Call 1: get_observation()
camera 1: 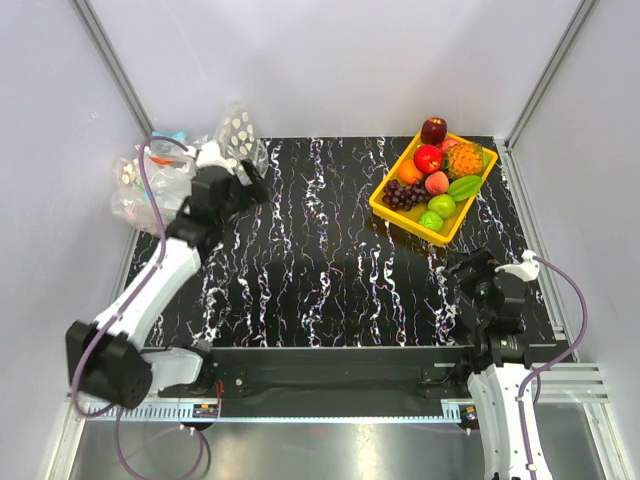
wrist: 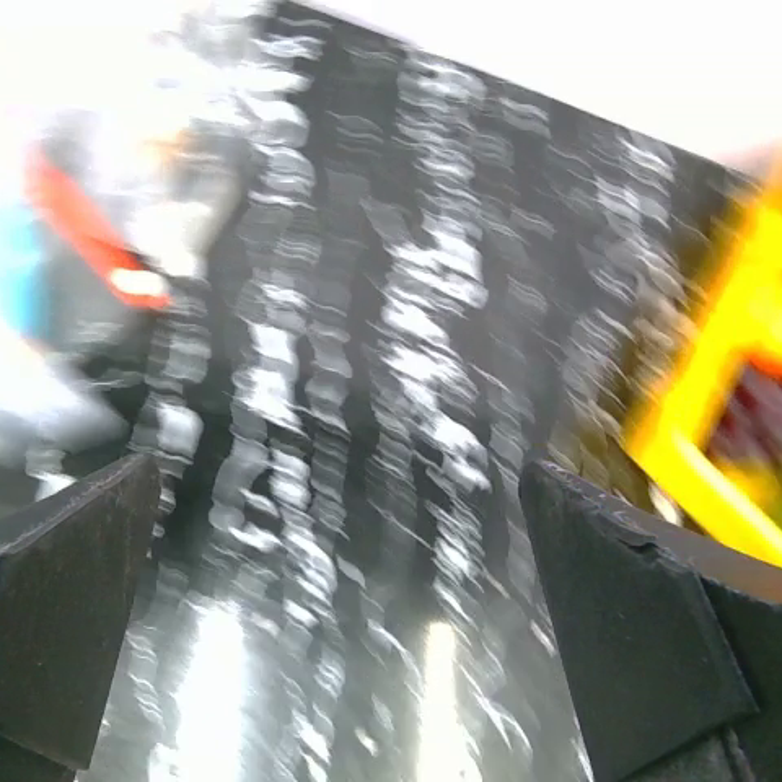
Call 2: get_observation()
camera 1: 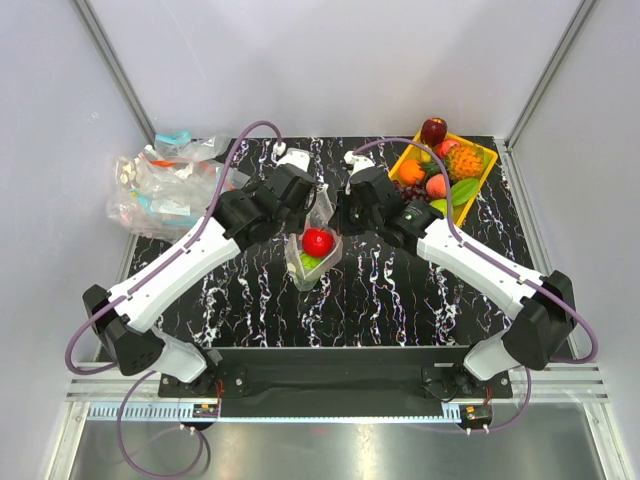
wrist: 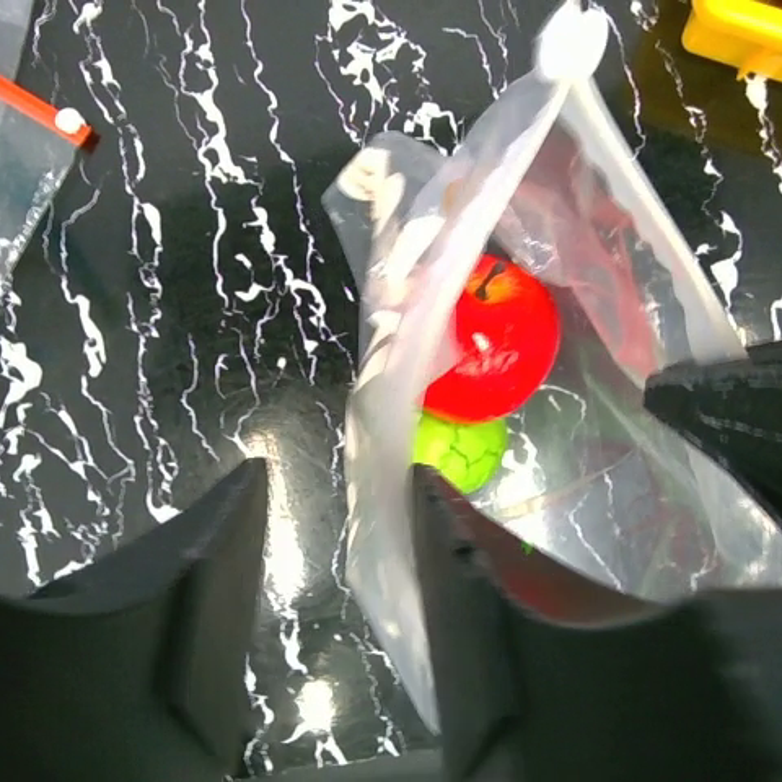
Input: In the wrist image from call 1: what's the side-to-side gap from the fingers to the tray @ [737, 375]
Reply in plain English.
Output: About 29 cm right.
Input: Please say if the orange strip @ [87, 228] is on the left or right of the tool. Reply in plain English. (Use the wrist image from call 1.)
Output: Left for the orange strip @ [87, 228].
